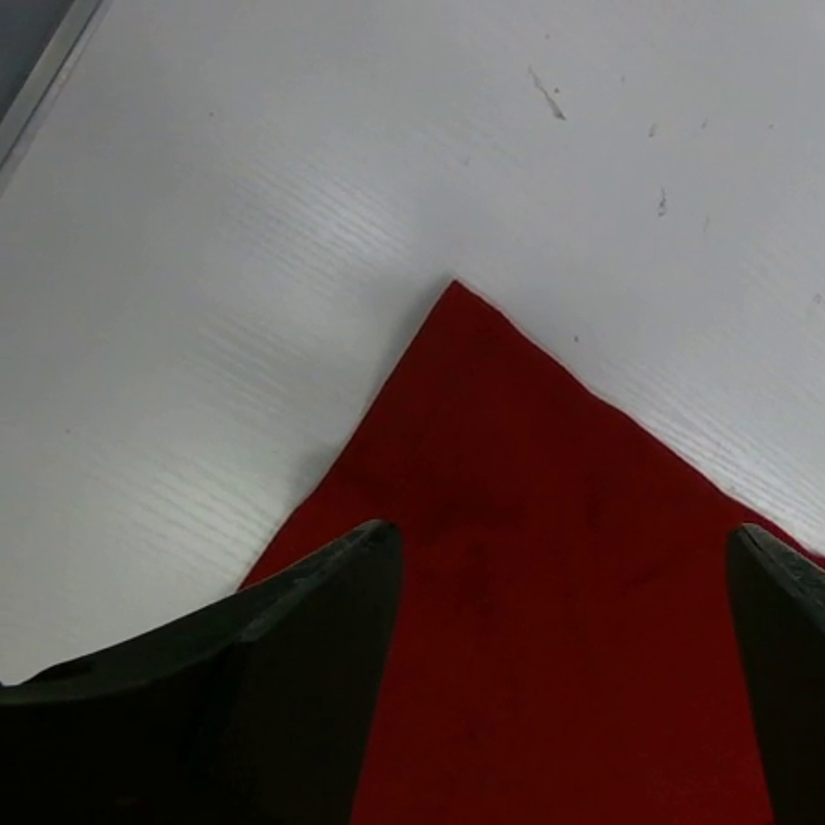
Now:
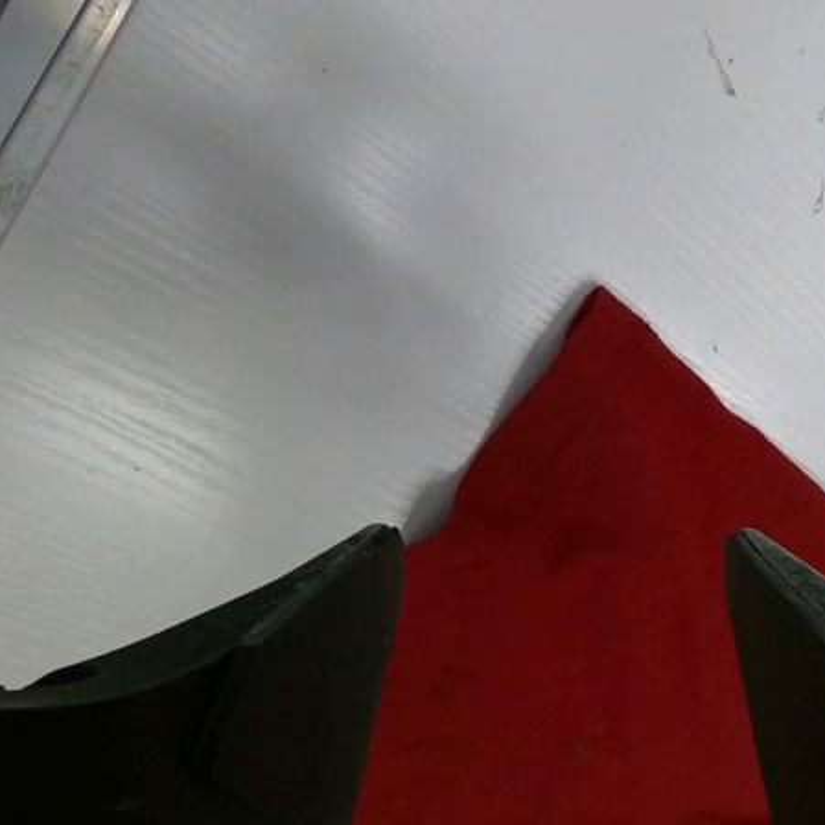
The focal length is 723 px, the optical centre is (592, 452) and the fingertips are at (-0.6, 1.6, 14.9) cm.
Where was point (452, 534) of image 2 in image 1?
[332, 503]
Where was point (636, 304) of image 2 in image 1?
[491, 297]
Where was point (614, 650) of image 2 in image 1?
[501, 629]
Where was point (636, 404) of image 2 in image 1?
[498, 386]
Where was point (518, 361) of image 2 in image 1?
[381, 344]
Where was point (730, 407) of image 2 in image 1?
[596, 393]
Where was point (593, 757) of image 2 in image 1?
[497, 748]
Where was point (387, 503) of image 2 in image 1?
[276, 471]
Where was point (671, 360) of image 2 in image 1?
[531, 349]
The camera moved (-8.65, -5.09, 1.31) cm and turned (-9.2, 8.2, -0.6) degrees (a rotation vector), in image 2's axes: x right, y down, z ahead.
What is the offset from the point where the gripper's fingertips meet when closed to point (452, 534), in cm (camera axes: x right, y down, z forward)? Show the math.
Match in image 1: (332, 503)
Lens distortion: small
Without the rotation = (332, 503) rotated by (9.2, -8.2, 0.6) degrees = (207, 382)
Disparity in x = 207 - 452 = -245 px
Pixels from centre = 207 - 592 = -385 px
Depth = (focal length × move right - pixels from centre × move ahead) / disparity = (723 × (-8.65) - (-385) × 1.31) / (-245) = (-6253.95 - (-504.35)) / (-245) = -5749.6 / (-245) = 23.5 cm
Right of the camera = (x - centre x) × depth / focal length = (452 - 592) × 23.5 / 723 = -4.6 cm
Down from the camera = (y - centre y) × depth / focal length = (534 - 452) × 23.5 / 723 = 2.7 cm
From the fingertips = (right, down, depth) - fingertips = (-4.6, 2.7, 23.5) - (-0.6, 1.6, 14.9) = (-4.0, 1.1, 8.6) cm
If I closed now, would that point be between the fingertips? no
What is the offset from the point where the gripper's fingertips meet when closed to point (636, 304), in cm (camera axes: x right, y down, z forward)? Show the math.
Match in image 1: (491, 297)
Lens distortion: small
Without the rotation = (491, 297) rotated by (9.2, -8.2, 0.6) degrees = (377, 161)
Disparity in x = 377 - 636 = -259 px
Pixels from centre = 377 - 592 = -215 px
Depth = (focal length × move right - pixels from centre × move ahead) / disparity = (723 × (-8.65) - (-215) × 1.31) / (-259) = (-6253.95 - (-281.65)) / (-259) = -5972.3 / (-259) = 23.1 cm
Right of the camera = (x - centre x) × depth / focal length = (636 - 592) × 23.1 / 723 = 1.4 cm
Down from the camera = (y - centre y) × depth / focal length = (304 - 452) × 23.1 / 723 = -4.7 cm
From the fingertips = (right, down, depth) - fingertips = (1.4, -4.7, 23.1) - (-0.6, 1.6, 14.9) = (2.0, -6.3, 8.2) cm
If I closed now, would that point be between the fingertips? no
